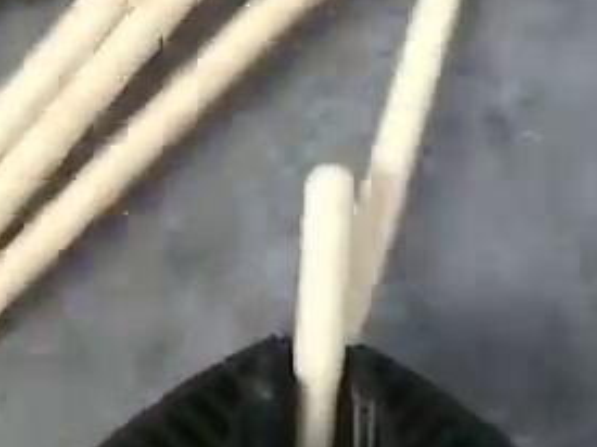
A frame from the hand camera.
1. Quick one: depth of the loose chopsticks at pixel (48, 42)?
13.1 cm
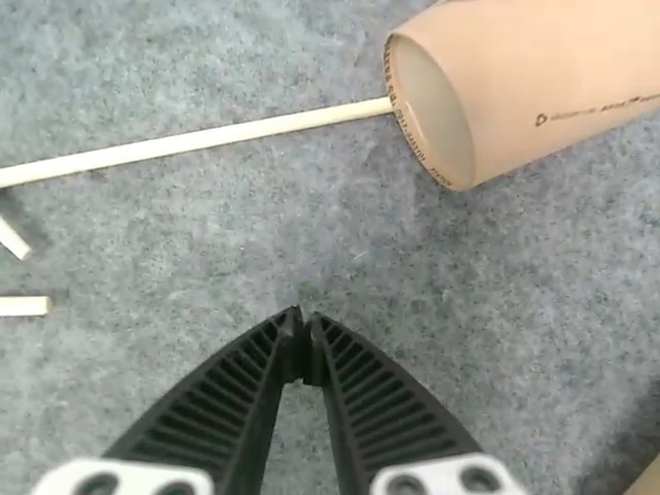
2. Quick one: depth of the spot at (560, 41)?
11.7 cm
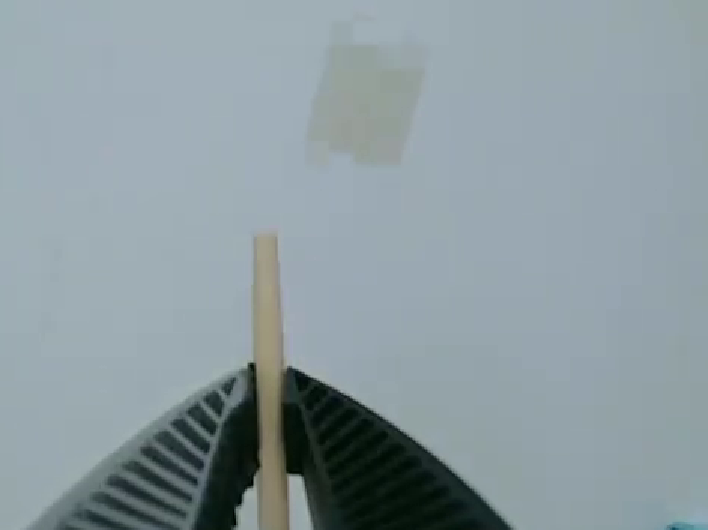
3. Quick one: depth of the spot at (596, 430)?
41.9 cm
